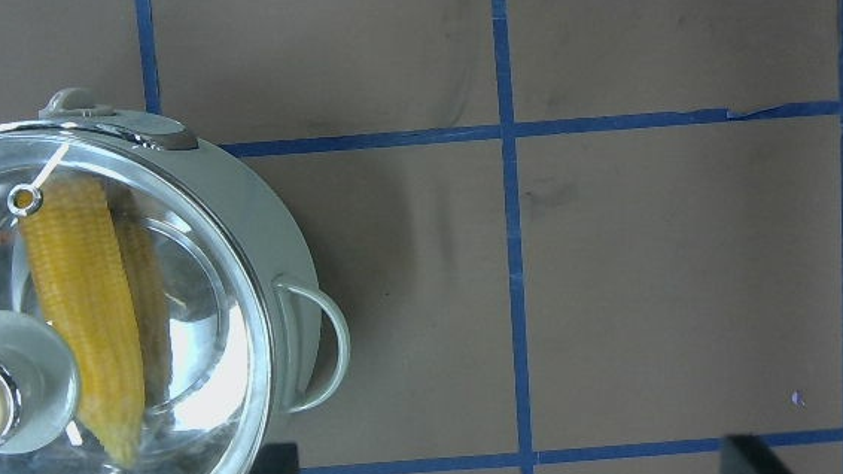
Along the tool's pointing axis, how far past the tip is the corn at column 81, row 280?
0.230 m.
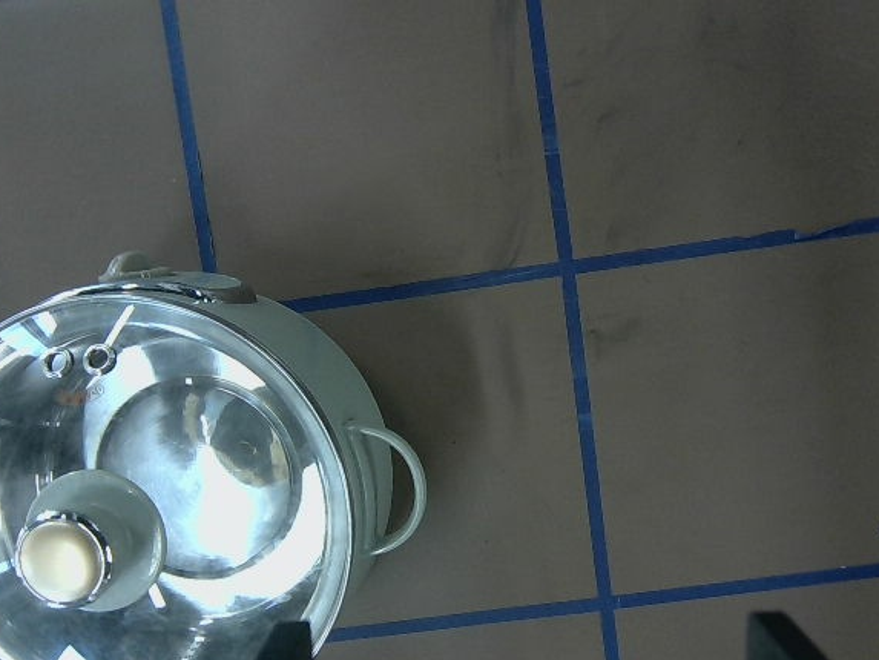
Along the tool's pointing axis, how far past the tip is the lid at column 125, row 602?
0.168 m.
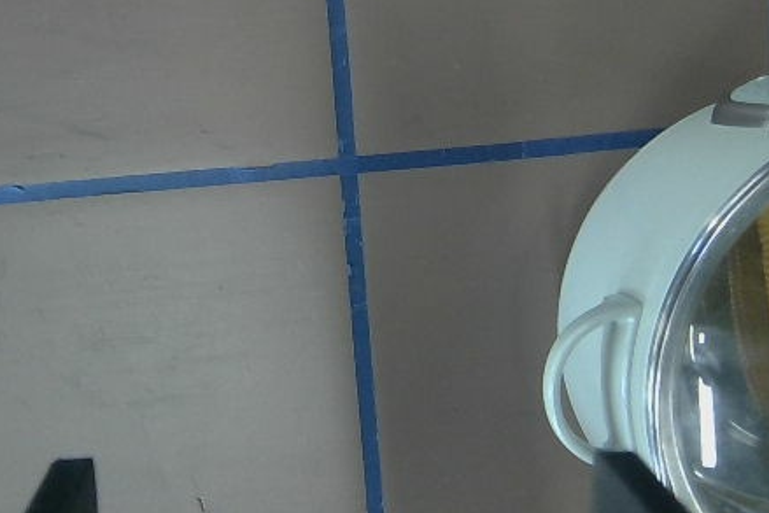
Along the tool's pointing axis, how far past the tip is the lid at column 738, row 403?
0.246 m.
